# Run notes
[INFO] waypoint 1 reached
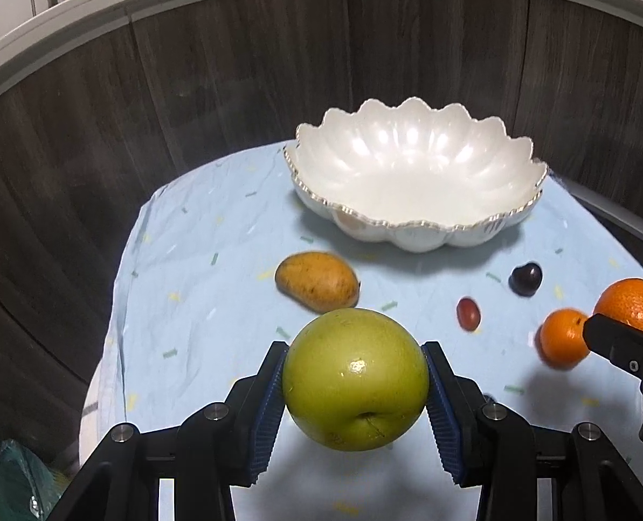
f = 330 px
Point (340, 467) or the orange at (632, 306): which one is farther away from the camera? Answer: Point (340, 467)
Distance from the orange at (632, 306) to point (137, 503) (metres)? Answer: ~0.186 meters
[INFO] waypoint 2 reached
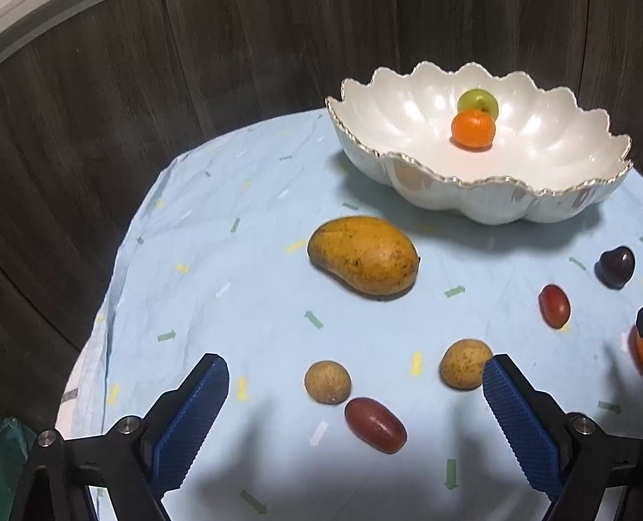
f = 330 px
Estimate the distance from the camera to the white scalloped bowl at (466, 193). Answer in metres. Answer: ~0.176 meters
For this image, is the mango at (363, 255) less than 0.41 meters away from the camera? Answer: Yes
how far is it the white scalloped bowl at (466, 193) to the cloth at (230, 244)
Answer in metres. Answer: ~0.178 meters
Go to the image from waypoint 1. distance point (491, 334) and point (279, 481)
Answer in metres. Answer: ~0.190 meters
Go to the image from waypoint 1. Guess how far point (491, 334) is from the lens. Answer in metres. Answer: ~0.231 meters
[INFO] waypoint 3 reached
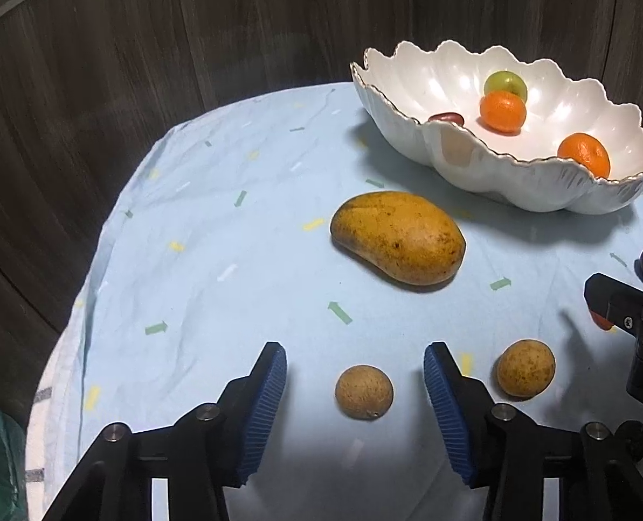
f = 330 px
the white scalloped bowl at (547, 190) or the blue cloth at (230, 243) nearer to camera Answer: The white scalloped bowl
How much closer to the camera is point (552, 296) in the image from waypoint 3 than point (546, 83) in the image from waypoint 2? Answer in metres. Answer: 0.231 meters
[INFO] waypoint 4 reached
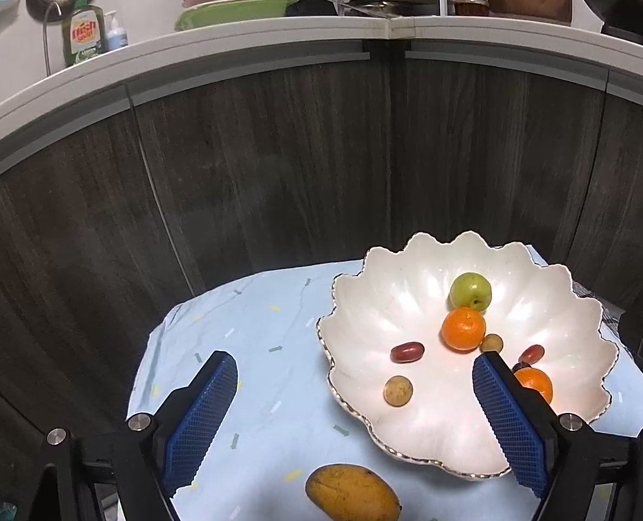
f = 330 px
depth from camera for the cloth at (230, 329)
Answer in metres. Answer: ~0.373 meters
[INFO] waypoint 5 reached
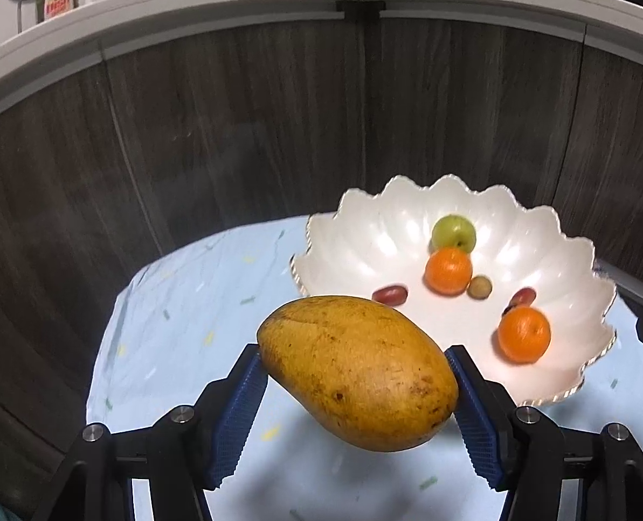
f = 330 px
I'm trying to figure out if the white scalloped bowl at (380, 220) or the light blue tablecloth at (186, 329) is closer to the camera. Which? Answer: The light blue tablecloth
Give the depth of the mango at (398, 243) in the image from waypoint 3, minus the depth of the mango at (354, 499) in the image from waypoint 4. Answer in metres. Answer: -0.034 meters
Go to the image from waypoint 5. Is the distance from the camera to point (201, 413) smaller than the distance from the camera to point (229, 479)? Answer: Yes
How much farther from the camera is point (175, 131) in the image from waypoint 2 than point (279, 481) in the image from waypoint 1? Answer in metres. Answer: 0.254 meters
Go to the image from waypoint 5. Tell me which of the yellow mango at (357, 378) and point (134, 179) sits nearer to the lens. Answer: The yellow mango at (357, 378)
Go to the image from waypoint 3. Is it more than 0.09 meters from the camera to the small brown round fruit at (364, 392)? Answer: Yes
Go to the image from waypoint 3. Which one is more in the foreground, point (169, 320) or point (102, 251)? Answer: Point (169, 320)
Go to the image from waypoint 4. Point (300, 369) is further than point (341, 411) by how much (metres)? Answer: ~0.042 meters
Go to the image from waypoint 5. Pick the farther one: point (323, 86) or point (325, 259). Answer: Point (323, 86)
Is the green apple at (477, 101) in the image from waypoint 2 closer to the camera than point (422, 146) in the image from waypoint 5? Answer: Yes
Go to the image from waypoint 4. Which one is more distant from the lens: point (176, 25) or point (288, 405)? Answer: Point (176, 25)
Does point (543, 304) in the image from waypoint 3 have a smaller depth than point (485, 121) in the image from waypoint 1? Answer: Yes
